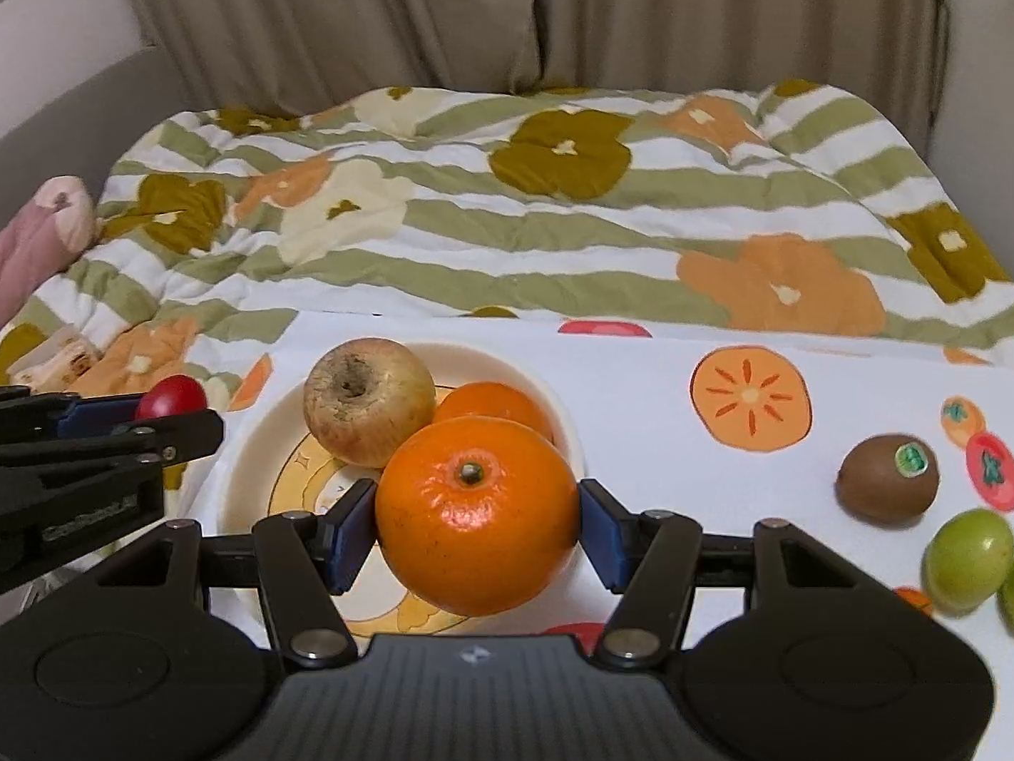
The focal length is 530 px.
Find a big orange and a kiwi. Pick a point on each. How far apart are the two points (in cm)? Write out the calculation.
Big orange: pixel (478, 502), depth: about 11.6 cm
Kiwi: pixel (890, 476), depth: about 21.0 cm
Offset across the image: about 21.9 cm
Depth offset = 21.0 - 11.6 = 9.4 cm
Straight-line distance = sqrt(offset across the image^2 + depth offset^2) = sqrt(21.9^2 + 9.4^2) = 23.8 cm
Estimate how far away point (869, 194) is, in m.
0.723
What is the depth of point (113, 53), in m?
1.096
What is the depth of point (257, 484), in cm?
29.4
